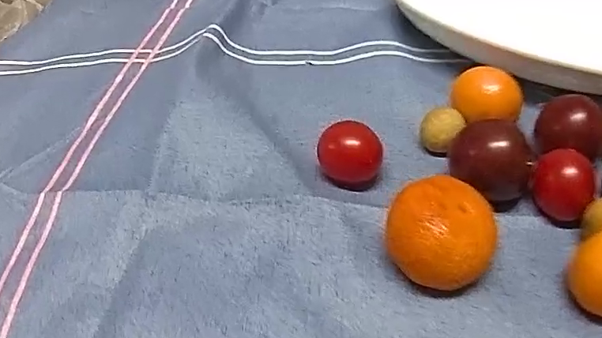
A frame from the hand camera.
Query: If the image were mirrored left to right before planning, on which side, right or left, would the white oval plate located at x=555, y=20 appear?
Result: left
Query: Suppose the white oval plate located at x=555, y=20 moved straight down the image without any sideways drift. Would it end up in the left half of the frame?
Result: no
